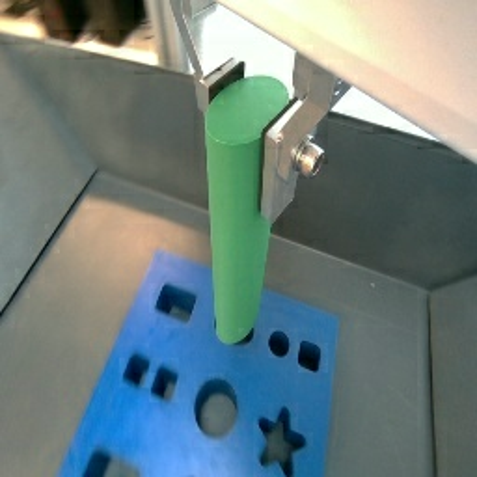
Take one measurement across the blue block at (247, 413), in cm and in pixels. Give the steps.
Actual size ≈ 22.5 cm
Edges: (106, 361), (324, 442)
Apparent size = √((324 − 106)² + (442 − 361)²) = 233 px
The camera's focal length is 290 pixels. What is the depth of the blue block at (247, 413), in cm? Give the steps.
Depth = focal length × actual size / apparent size = 290 × 22.5 / 233 = 28.0 cm
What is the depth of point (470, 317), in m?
0.334
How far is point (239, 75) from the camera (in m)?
0.130
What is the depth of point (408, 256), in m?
0.381
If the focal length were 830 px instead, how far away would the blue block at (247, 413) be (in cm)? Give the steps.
Depth = focal length × actual size / apparent size = 830 × 22.5 / 233 = 80.2 cm
